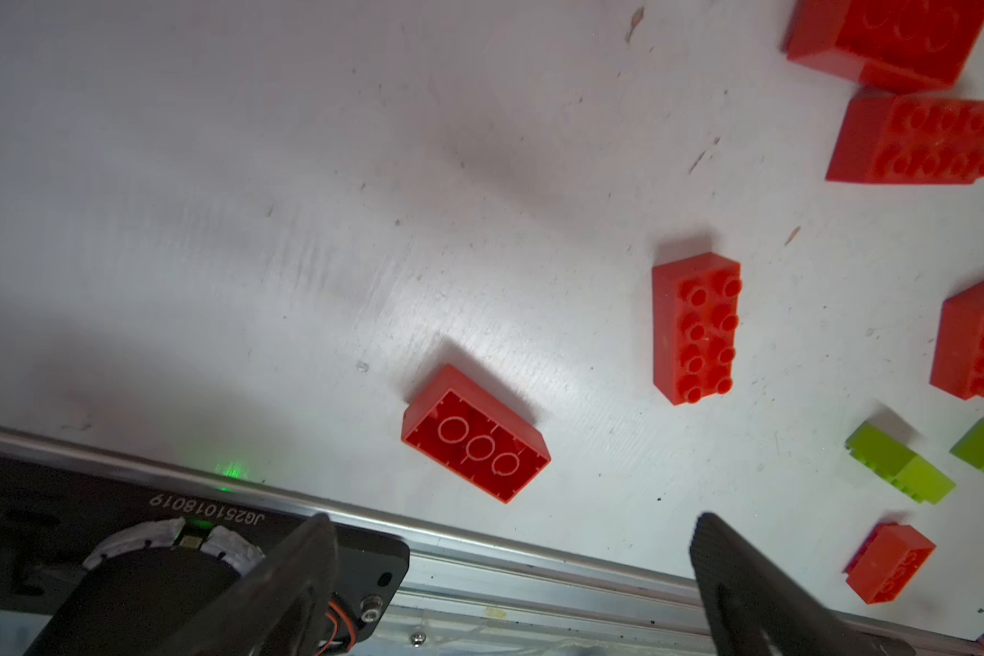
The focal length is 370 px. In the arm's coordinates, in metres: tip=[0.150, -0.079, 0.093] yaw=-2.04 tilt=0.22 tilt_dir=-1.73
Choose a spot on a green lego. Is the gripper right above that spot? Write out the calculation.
Green lego: pixel (899, 466)
Spot straight below the gripper: (472, 372)
Error right in the image ≈ 0.259 m
Error up in the image ≈ -0.082 m
Image right, in the arm's axes = (cos(yaw), sin(yaw)) = (cos(-2.04), sin(-2.04)) = (-0.452, -0.892)
Image up, in the arm's axes = (-sin(yaw), cos(yaw)) = (0.892, -0.452)
Move = error right × image right + error up × image up = 0.259 × (-0.452, -0.892) + (-0.082) × (0.892, -0.452) = (-0.190, -0.194) m
Target = tip + move = (0.150, -0.079) + (-0.190, -0.194) = (-0.040, -0.273) m
Length of the move = √((-0.190)² + (-0.194)²) = 0.272 m
Lined up (within 0.02 m)? 0.272 ≥ 0.02, so no
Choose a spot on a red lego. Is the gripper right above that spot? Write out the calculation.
Red lego: pixel (461, 426)
Spot straight below the gripper: (472, 372)
Error right in the image ≈ -0.007 m
Error up in the image ≈ -0.019 m
Image right, in the arm's axes = (cos(yaw), sin(yaw)) = (cos(-2.04), sin(-2.04)) = (-0.452, -0.892)
Image up, in the arm's axes = (-sin(yaw), cos(yaw)) = (0.892, -0.452)
Move = error right × image right + error up × image up = -0.007 × (-0.452, -0.892) + (-0.019) × (0.892, -0.452) = (-0.014, 0.015) m
Target = tip + move = (0.150, -0.079) + (-0.014, 0.015) = (0.136, -0.064) m
Length of the move = √((-0.014)² + 0.015²) = 0.021 m
Lined up (within 0.02 m)? 0.021 ≥ 0.02, so no
